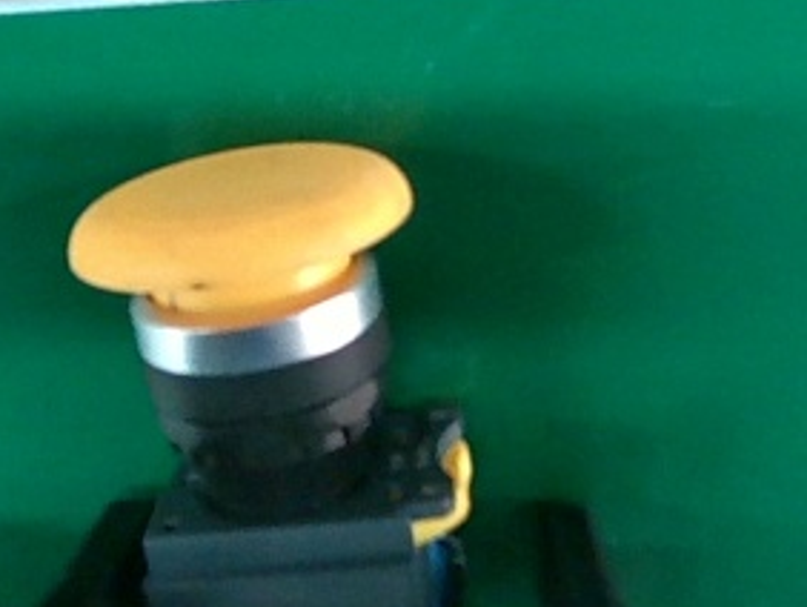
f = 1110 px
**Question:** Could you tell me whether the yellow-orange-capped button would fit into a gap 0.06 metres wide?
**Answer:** yes

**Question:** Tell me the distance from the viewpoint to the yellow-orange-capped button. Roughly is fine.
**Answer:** approximately 0.12 metres

